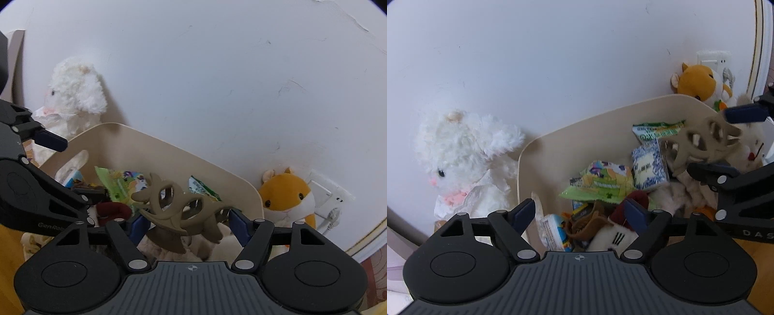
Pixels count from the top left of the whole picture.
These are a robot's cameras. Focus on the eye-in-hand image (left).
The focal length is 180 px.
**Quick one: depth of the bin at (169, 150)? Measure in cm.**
29.6 cm.

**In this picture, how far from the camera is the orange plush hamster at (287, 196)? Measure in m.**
0.257 m.

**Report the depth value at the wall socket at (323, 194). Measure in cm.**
30.4 cm.

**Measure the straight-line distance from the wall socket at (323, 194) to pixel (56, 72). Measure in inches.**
22.0 in.

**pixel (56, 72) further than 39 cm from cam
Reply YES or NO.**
NO.

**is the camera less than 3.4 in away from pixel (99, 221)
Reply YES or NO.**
NO.

